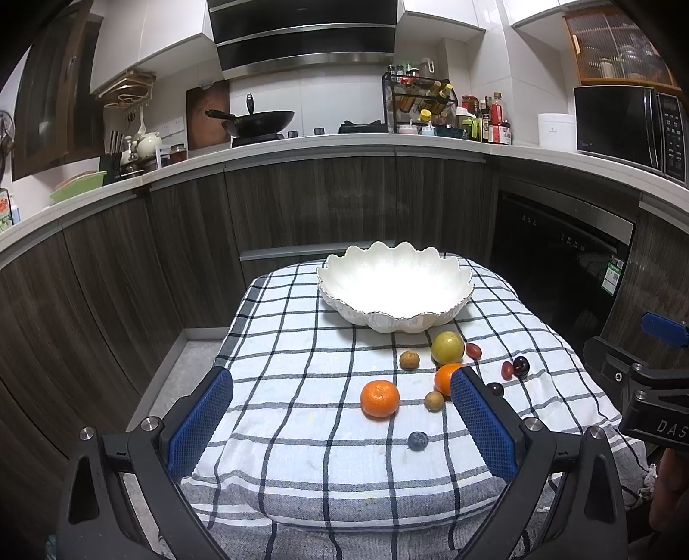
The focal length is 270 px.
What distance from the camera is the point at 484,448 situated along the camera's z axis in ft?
0.231

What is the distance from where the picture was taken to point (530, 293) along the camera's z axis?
712 millimetres

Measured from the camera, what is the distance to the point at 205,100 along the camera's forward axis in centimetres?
102.0

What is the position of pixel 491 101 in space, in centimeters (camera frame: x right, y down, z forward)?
(62.8, -79.9, 75.3)

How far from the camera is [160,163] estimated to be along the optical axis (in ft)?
3.398

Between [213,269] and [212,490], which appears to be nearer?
[212,490]

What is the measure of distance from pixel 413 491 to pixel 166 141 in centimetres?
178.4

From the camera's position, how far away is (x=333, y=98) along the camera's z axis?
43.79 inches

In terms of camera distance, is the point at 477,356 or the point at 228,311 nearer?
the point at 477,356

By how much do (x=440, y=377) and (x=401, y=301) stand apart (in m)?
0.224

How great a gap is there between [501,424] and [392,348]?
32.8 centimetres

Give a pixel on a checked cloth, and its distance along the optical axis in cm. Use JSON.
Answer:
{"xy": [302, 465], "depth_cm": 22.8}

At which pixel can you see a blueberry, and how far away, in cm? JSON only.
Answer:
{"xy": [418, 440], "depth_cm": 23.3}

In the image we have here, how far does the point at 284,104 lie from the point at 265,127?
37.0 centimetres

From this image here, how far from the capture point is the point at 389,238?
3.097 ft

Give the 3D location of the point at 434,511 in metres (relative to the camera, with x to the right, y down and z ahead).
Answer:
(0.086, 0.201, 0.170)

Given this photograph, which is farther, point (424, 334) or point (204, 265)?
point (204, 265)

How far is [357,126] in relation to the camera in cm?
91.0

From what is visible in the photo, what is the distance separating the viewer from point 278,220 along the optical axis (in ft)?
2.925
